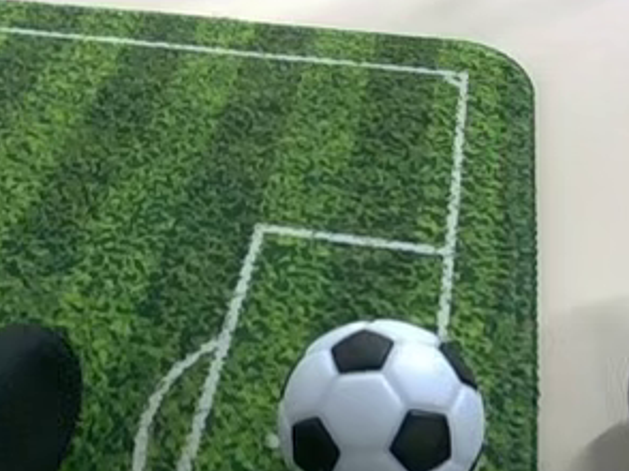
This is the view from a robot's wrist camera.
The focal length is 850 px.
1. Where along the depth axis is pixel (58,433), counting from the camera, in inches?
Estimated at 3.8 inches.
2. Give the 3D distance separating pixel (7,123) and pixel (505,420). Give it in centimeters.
Estimated: 9.9 centimeters.
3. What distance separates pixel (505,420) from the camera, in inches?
The depth is 4.0 inches.
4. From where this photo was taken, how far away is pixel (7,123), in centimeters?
It's roughly 14.8 centimeters from the lens.
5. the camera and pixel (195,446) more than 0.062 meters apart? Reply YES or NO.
YES
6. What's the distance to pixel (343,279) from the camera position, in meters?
0.118 meters.
